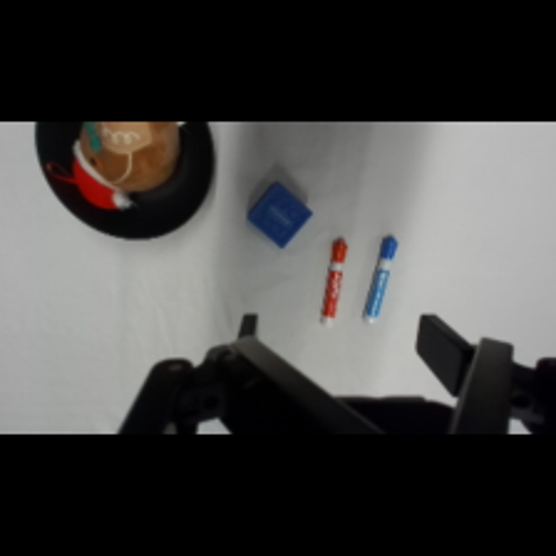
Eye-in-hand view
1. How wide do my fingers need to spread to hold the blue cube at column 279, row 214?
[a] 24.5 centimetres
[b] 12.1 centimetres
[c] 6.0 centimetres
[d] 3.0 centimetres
[c] 6.0 centimetres
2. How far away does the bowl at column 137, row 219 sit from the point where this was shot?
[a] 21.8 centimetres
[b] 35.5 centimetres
[b] 35.5 centimetres
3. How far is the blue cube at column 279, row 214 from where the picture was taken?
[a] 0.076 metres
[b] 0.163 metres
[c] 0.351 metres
[c] 0.351 metres
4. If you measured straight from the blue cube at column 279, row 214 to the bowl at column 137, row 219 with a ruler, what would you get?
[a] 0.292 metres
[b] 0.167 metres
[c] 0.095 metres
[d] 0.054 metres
[b] 0.167 metres
